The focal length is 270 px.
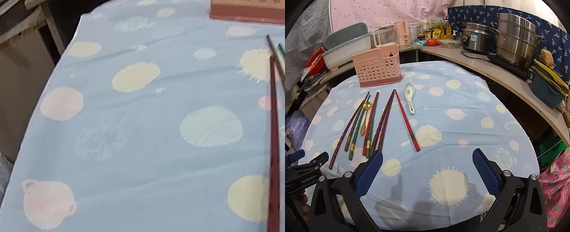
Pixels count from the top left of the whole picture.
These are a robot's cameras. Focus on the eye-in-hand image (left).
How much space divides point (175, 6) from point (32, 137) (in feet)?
1.02

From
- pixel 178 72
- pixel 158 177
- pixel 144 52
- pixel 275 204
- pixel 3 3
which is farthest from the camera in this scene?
pixel 3 3

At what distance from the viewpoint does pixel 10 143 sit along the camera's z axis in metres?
0.85

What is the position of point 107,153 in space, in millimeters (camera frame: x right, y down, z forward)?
(-28, 29, 217)

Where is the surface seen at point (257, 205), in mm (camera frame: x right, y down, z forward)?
(70, 55, 151)

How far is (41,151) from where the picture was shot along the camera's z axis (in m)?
0.23

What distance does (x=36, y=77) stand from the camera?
2.418 ft

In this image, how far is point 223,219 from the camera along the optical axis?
15.1 cm

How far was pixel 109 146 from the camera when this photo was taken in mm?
222

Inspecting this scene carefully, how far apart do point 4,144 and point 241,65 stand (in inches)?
32.72

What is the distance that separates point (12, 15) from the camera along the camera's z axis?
696mm

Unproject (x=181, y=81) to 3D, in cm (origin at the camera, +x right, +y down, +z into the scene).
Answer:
(3.7, -3.4, 26.4)

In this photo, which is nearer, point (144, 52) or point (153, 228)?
point (153, 228)

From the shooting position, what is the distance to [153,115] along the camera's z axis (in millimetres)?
237

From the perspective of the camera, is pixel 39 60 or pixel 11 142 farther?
pixel 11 142

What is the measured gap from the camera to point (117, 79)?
29.3cm

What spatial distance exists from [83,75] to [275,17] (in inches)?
10.19

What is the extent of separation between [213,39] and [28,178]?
0.25m

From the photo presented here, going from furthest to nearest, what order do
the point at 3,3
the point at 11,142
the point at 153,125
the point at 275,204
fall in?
the point at 11,142 → the point at 3,3 → the point at 153,125 → the point at 275,204

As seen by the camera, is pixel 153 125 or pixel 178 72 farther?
pixel 178 72

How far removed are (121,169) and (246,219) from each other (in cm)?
9.7

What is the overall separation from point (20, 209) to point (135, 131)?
0.369 feet

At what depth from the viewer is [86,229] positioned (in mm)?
171
